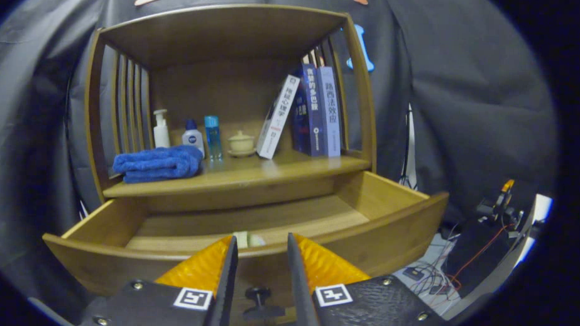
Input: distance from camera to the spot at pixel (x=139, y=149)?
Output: 0.46 m.
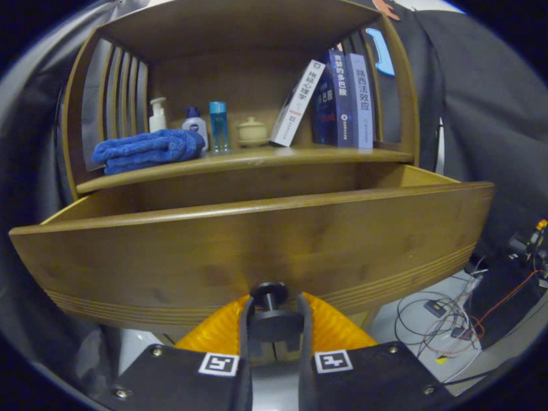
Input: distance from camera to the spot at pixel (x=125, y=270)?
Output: 0.12 m.
